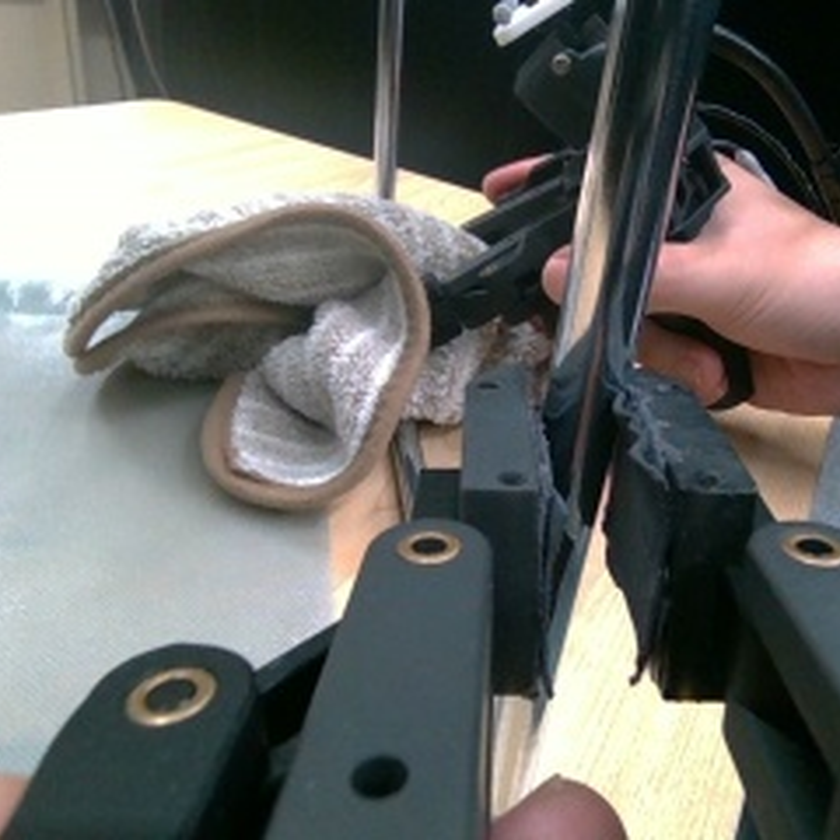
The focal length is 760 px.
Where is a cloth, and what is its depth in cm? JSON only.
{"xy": [257, 295], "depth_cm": 26.4}
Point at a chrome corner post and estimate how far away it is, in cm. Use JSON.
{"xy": [659, 43], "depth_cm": 8.1}
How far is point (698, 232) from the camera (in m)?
0.240
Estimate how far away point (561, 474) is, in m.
0.104
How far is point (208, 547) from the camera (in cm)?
22.3
